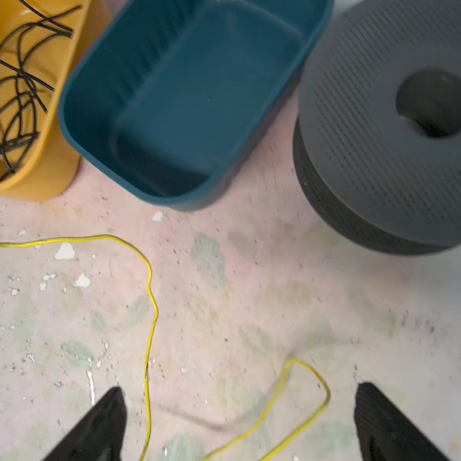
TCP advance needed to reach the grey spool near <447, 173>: 140 millimetres
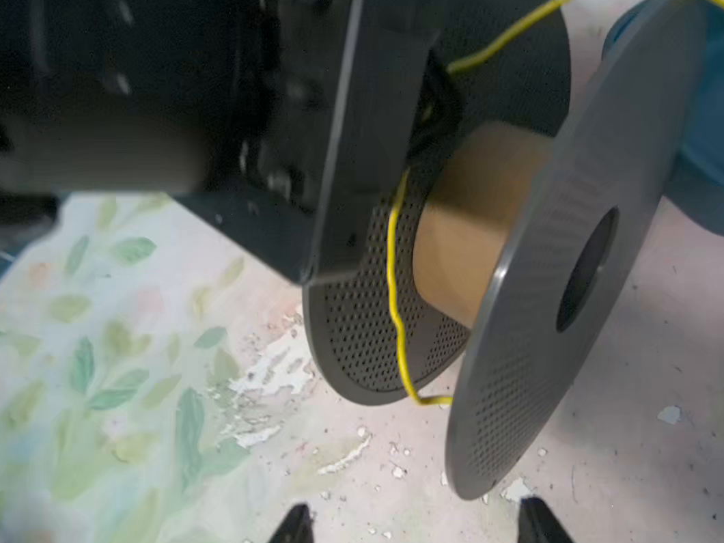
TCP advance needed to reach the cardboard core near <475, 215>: 98 millimetres
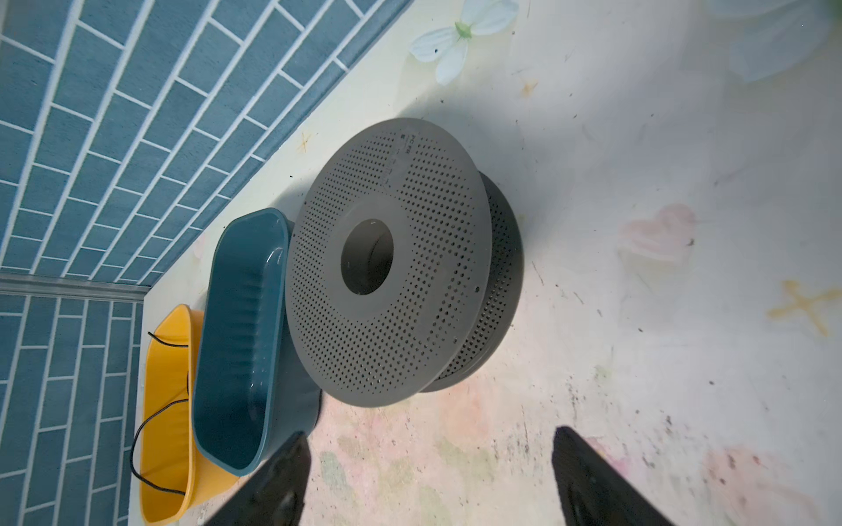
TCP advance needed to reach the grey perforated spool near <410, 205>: 142 millimetres
